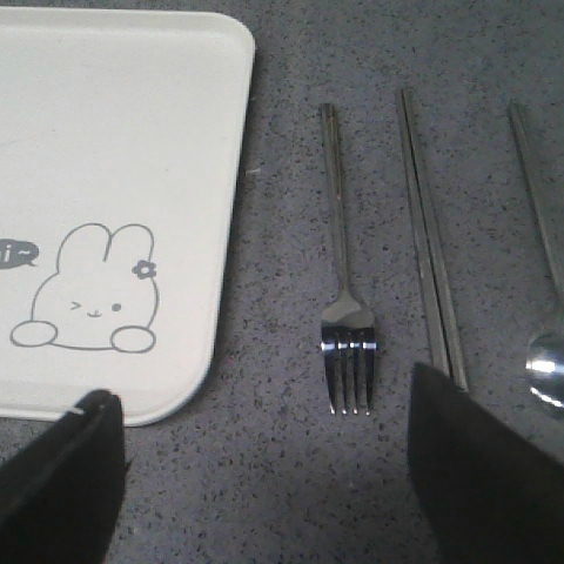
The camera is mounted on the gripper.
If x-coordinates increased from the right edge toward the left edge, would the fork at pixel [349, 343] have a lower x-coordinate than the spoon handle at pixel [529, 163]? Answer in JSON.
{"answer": "no"}

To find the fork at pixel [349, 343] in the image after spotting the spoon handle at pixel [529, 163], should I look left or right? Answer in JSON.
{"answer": "left"}

